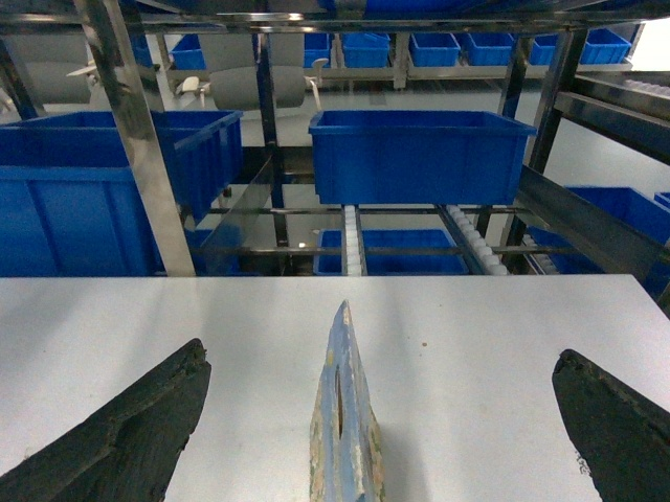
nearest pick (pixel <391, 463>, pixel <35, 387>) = Pixel <391, 463>
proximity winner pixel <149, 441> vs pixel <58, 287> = Pixel <149, 441>
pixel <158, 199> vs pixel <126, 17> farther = Pixel <158, 199>
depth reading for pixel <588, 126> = 36.1 inches
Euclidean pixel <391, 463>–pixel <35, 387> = 13.7 inches
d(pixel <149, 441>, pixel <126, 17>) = 15.8 inches
